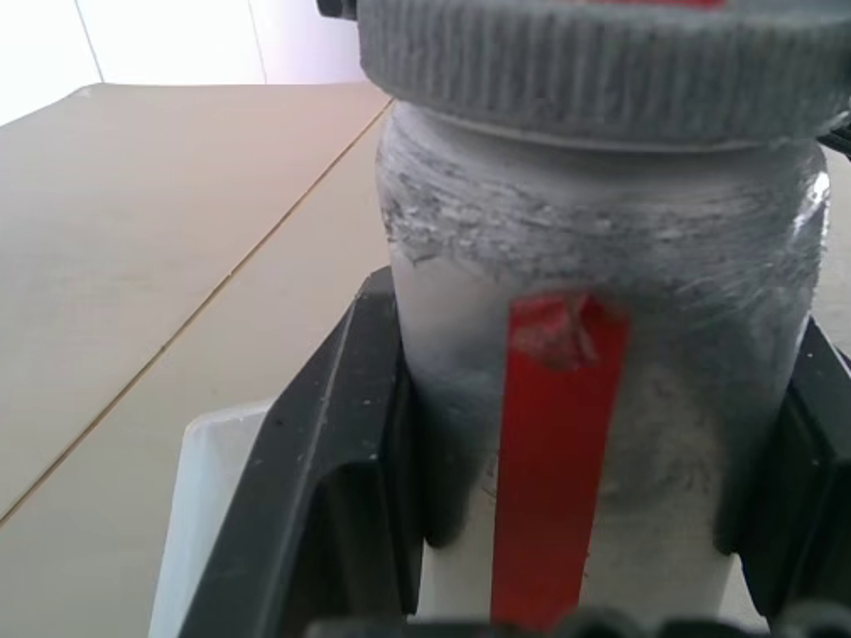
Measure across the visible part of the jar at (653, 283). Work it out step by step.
Actual size ≈ 3.9 cm
Endpoints: (395, 283), (814, 283)
Size in pixels = 814 − 395 = 419 px
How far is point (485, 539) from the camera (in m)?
0.070
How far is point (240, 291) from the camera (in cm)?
38.1
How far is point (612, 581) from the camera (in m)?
0.067
